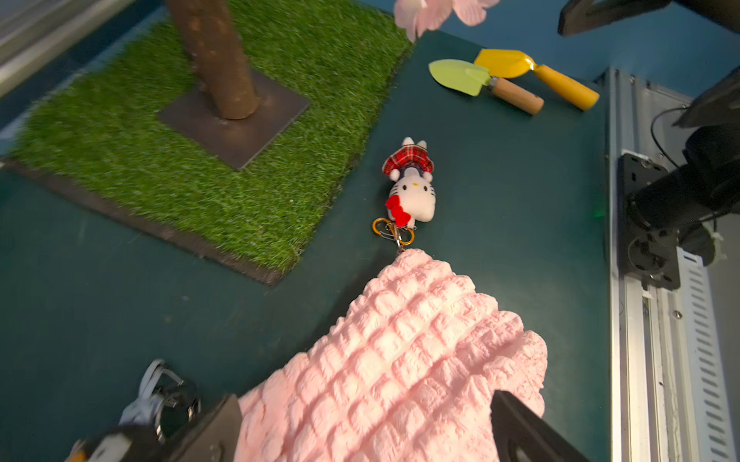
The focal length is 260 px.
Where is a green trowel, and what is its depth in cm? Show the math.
Location: (460, 76)
Endpoints: (429, 66), (543, 102)
Apparent size = √((543 - 429)² + (102 - 66)²) = 120 px
Actual size ≈ 18.0 cm
Depth = focal length · actual size / apparent size = 260 · 18.0 / 120 = 39.0 cm
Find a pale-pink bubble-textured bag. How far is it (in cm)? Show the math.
Location: (401, 359)
Endpoints: (295, 355), (546, 355)
Apparent size = 546 - 295 = 251 px
Actual size ≈ 19.8 cm
Depth = focal length · actual size / apparent size = 260 · 19.8 / 251 = 20.5 cm
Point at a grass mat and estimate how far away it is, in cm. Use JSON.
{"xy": [120, 140], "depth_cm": 29.2}
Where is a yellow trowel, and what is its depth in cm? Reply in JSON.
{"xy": [532, 68], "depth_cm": 41.5}
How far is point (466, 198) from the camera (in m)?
0.336
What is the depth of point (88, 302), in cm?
24.0
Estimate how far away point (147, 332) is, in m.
0.237
